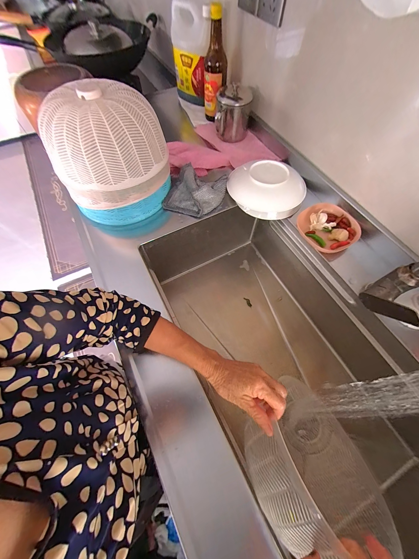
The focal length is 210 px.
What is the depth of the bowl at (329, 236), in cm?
50.0
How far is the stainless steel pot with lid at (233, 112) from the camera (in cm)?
62.7
